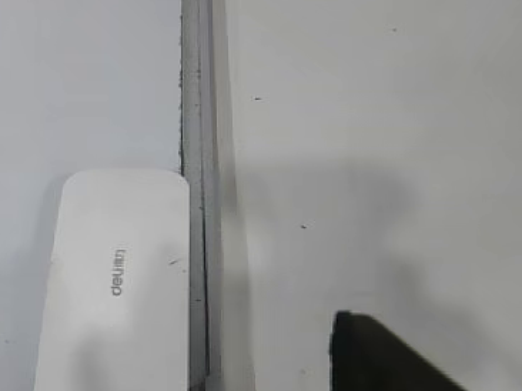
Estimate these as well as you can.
side shift to align with the eraser at (120, 307) (cm; count right as positive) = -1
